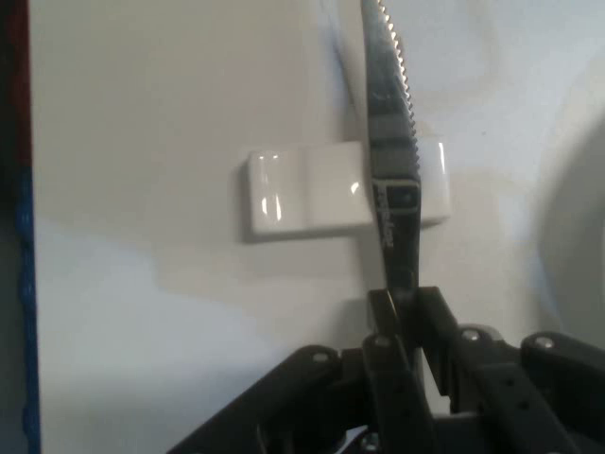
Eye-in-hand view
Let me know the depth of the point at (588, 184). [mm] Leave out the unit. 220
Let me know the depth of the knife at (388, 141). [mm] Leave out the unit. 175
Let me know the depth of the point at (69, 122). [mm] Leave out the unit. 229
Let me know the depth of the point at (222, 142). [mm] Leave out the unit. 226
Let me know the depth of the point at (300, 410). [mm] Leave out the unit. 120
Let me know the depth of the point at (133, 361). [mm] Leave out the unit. 223
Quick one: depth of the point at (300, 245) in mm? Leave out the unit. 223
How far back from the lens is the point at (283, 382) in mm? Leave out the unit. 122
